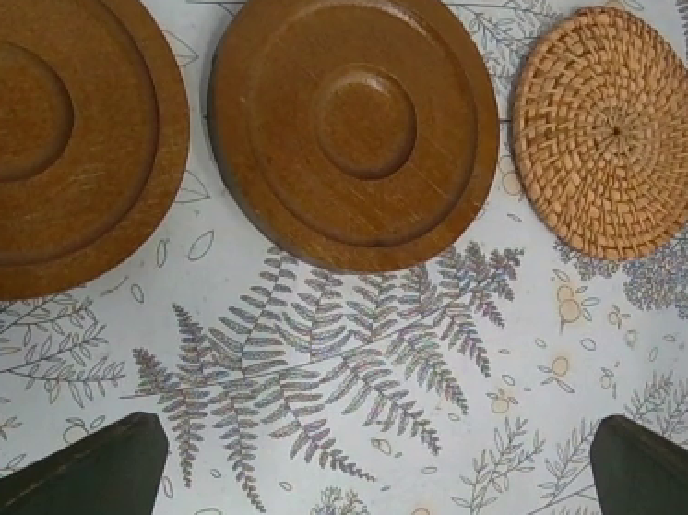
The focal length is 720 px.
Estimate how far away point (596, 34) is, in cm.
30.0
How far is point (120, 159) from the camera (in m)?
0.22
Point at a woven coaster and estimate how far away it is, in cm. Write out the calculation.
Position in the image: (607, 119)
Edge pixels: (609, 8), (609, 259)
Apparent size = 259 - 8 = 251 px
True size ≈ 10.7 cm
Depth = focal length * true size / apparent size = 720 * 10.7 / 251 = 30.7 cm
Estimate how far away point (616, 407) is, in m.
0.32
